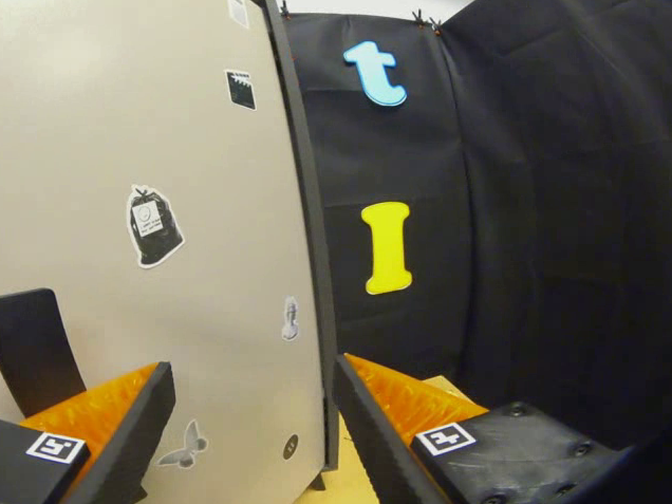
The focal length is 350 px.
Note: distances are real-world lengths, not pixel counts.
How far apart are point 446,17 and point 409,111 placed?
66.9 centimetres

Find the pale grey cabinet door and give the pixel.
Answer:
(92,191)

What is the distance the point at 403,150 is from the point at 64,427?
1035mm

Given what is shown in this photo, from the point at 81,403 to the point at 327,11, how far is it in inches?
52.49

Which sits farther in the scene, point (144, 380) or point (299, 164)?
point (299, 164)

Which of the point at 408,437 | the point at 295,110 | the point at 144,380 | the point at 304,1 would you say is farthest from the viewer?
the point at 304,1

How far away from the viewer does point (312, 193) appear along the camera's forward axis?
1.184 ft

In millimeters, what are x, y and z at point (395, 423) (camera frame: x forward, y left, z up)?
(98, -23, -63)

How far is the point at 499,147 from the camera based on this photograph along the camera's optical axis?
0.90m

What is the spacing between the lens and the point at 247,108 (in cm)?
27.1

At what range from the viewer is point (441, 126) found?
1005 millimetres

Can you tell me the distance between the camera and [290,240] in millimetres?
328

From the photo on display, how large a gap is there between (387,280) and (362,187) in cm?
31.8

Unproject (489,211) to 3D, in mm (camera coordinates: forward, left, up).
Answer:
(990, -493, 122)

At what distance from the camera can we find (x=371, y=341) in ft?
3.40

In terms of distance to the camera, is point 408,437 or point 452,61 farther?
point 452,61

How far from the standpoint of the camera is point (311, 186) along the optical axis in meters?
0.36

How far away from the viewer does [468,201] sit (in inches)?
41.70
